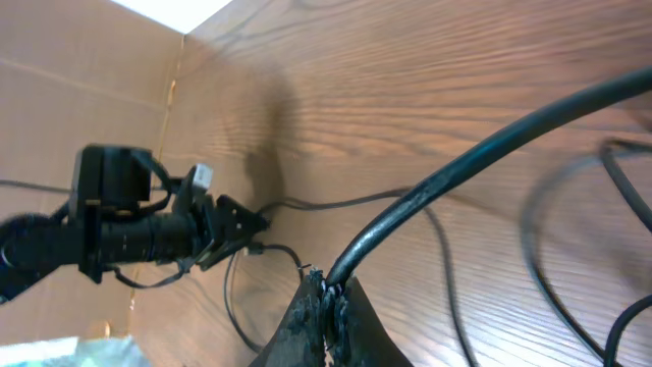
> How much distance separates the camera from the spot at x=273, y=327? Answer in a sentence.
It's 434mm away.
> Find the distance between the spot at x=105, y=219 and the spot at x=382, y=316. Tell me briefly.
Roughly 289mm.
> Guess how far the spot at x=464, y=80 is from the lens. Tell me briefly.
299mm from the camera.
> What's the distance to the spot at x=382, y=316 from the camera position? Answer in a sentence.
I'd estimate 319mm.
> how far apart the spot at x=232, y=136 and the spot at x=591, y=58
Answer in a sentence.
It's about 521mm.
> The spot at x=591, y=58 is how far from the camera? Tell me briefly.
232mm, roughly.
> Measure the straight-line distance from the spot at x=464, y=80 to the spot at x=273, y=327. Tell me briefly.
~370mm
